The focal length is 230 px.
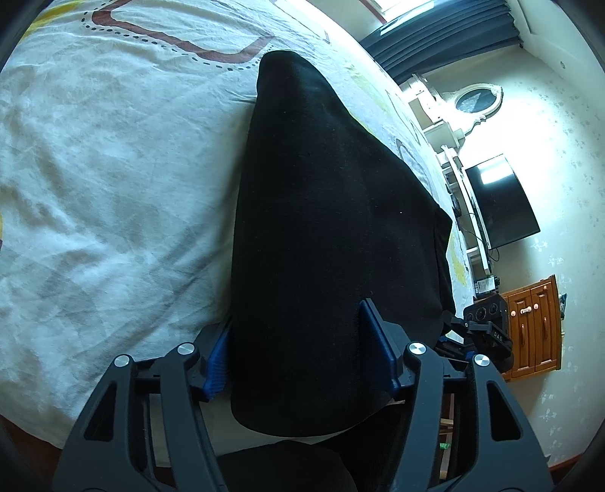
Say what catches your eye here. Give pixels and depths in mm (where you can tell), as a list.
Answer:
- wall television (499, 201): 1369 mm
- black pants (325, 227): 108 mm
- white patterned bedsheet (114, 182): 80 mm
- wooden cabinet (529, 322)

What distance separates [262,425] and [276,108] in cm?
16.6

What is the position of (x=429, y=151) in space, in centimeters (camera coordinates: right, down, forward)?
(58.2, -43.3, 87.8)

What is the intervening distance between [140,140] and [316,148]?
0.319ft

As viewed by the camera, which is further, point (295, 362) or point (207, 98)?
point (207, 98)

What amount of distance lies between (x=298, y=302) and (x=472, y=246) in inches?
76.40

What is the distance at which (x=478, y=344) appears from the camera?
0.643ft

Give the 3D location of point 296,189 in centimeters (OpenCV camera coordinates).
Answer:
(-0.2, -2.7, 10.8)

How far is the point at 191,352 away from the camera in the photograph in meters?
0.071

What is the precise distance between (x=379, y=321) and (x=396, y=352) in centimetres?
2.0

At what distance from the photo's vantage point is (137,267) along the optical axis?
0.268ft

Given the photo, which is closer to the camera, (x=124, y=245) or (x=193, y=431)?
(x=193, y=431)

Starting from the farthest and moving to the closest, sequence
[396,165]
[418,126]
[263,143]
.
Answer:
[418,126]
[396,165]
[263,143]

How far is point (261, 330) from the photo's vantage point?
0.088 m

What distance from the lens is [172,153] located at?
0.105m

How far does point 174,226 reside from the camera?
0.099m

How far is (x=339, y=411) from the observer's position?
85 mm

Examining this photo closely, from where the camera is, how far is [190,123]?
11.6 cm
